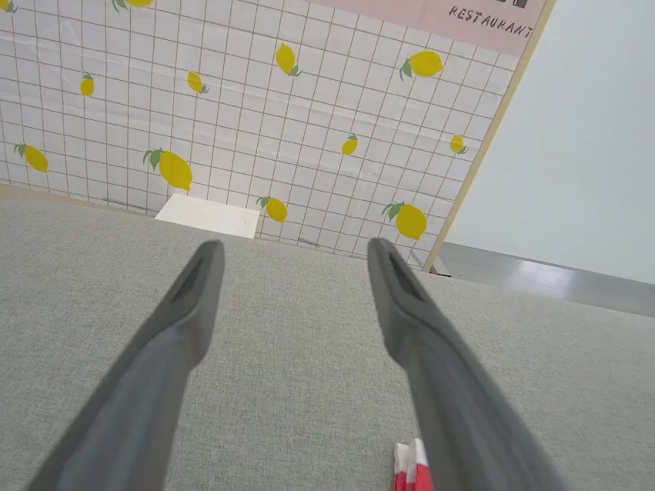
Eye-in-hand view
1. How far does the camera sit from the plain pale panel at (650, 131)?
108.9 centimetres
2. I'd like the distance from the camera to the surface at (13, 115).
75.6 centimetres
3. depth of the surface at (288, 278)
37.5 centimetres
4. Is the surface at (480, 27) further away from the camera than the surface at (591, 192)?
Nope
